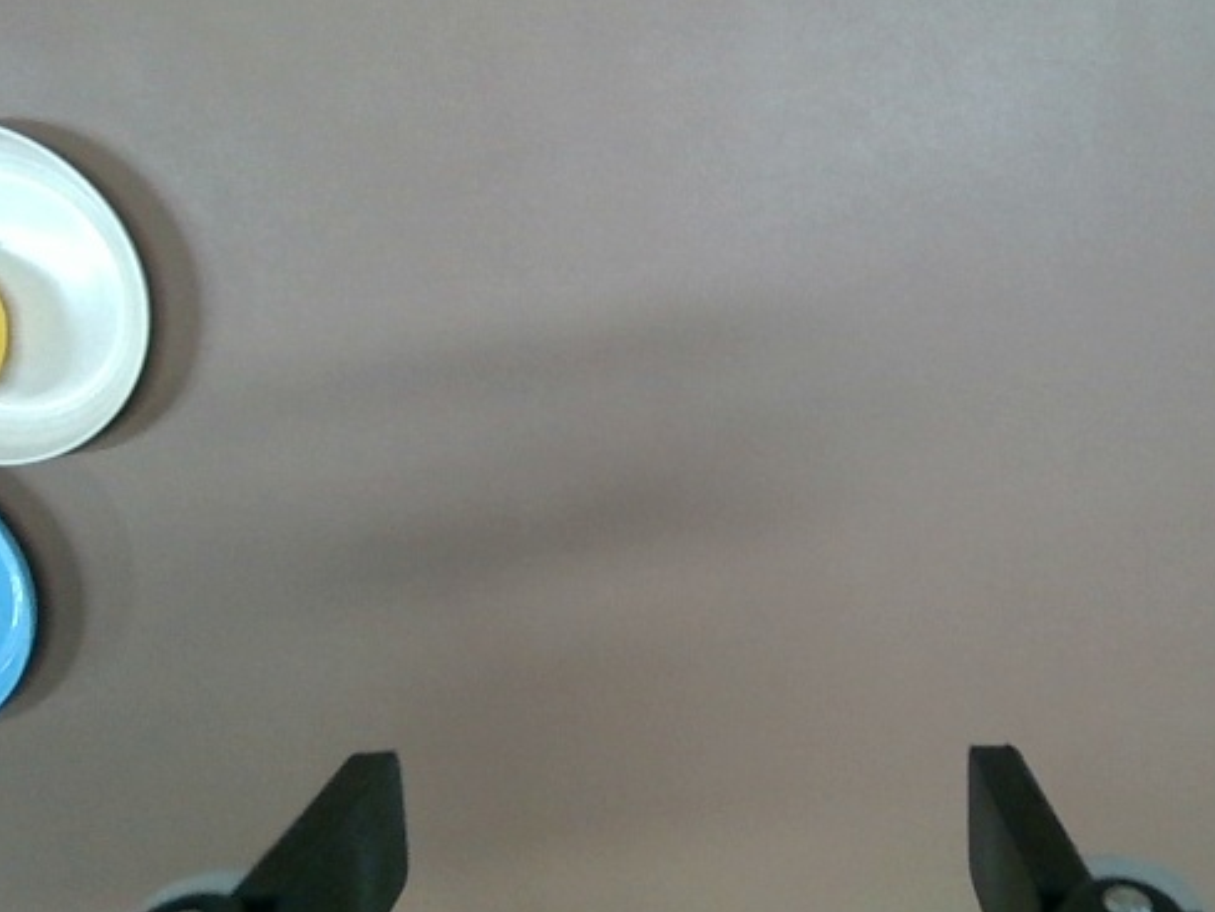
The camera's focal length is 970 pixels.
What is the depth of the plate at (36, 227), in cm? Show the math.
True size ≈ 17.9 cm
Edges: (49, 152), (49, 456)
Apparent size = 456 - 152 = 304 px
Depth = focal length · true size / apparent size = 970 · 17.9 / 304 = 57.1 cm
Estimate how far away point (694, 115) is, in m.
0.54
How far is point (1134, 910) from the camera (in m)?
0.10
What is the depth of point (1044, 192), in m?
0.54
